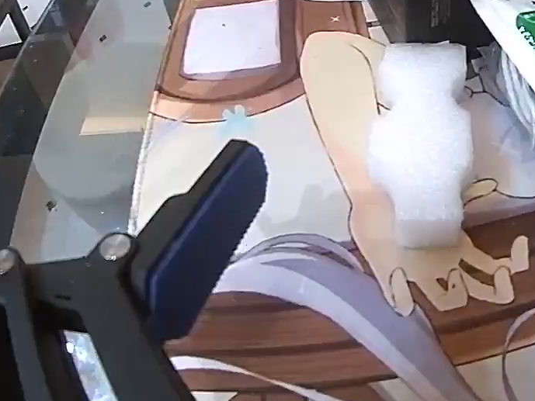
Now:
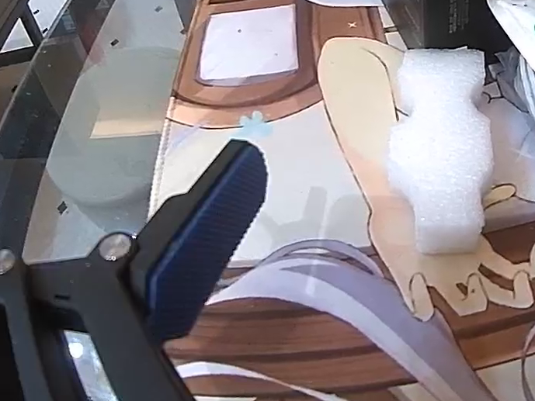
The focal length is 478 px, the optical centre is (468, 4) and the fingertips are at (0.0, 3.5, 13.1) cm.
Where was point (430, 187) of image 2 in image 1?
[411, 181]
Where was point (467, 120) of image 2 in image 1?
[447, 114]
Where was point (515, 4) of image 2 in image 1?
out of view
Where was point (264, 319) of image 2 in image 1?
[245, 313]
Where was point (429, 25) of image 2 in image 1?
[410, 20]
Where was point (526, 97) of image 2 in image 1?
[507, 91]
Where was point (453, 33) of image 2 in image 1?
[435, 27]
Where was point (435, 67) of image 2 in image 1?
[417, 62]
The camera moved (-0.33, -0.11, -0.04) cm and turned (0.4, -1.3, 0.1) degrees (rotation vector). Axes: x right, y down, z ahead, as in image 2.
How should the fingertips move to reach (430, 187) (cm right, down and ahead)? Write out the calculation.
Match in image 1: (411, 181)
Lens distortion: small
With the camera's turn undone = (411, 181) rotated by (-0.4, 1.3, -0.1) degrees = (422, 184)
Disparity in x = 422 - 430 = -8 px, too small to triangulate
Depth ~ 15.5 cm
Right of the camera ~ -1.3 cm
Down from the camera ~ 6.3 cm
Offset = (right, down, depth) - fingertips = (-1.3, 6.3, 15.5) - (0.0, 3.5, 13.1) = (-1.3, 2.8, 2.4) cm
If I closed now, would that point be between the fingertips? no
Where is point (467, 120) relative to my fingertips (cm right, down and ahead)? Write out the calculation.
Match in image 1: (447, 114)
Lens distortion: small
With the camera's turn undone = (447, 114) rotated by (-0.4, 1.3, -0.1) degrees = (458, 117)
Disparity in x = 458 - 467 = -9 px, too small to triangulate
Depth ~ 18.1 cm
Right of the camera = (x - centre x) * depth / focal length = (467 - 468) * 18.1 / 478 = 0.0 cm
Down from the camera = (y - centre y) * depth / focal length = (120 - 4) * 18.1 / 478 = 4.4 cm
Offset = (right, down, depth) - fingertips = (0.0, 4.4, 18.1) - (0.0, 3.5, 13.1) = (0.0, 0.9, 5.0) cm
If I closed now, would that point be between the fingertips? no
